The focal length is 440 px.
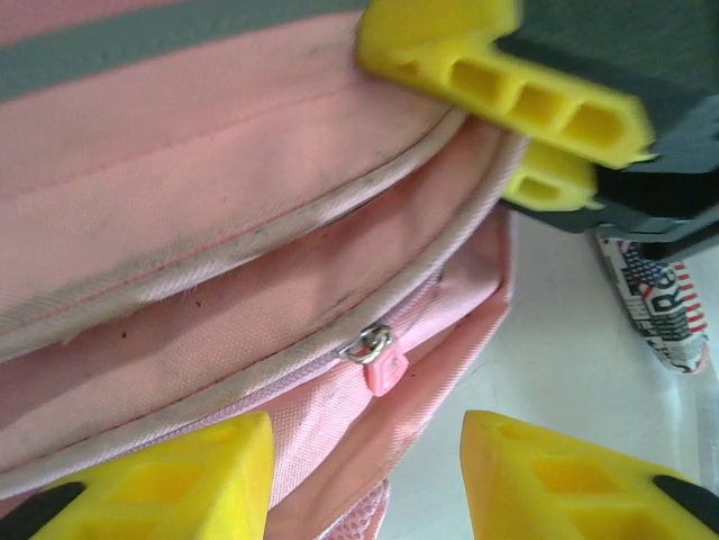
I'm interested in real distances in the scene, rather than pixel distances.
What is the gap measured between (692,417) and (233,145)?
434mm

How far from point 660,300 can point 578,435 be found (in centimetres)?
11.7

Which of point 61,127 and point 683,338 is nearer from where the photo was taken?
point 61,127

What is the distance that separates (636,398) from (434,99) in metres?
0.341

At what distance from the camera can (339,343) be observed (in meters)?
0.093

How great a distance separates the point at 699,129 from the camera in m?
0.074

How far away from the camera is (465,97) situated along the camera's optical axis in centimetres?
9.1

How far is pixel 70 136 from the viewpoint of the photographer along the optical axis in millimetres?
92

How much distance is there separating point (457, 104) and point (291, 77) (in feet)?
0.123

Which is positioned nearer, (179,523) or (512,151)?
(179,523)

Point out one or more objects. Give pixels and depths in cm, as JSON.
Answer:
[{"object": "flag-printed packet", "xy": [663, 304], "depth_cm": 32.3}]

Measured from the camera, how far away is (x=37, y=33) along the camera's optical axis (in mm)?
99

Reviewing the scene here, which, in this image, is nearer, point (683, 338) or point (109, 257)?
point (109, 257)

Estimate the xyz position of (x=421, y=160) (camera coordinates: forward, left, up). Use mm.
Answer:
(95, -13, 23)

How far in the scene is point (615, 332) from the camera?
0.341 meters

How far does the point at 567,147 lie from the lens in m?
0.091

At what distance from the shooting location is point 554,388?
302 millimetres

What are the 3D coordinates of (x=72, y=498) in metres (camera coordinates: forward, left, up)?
(0.060, 0.040, -0.032)
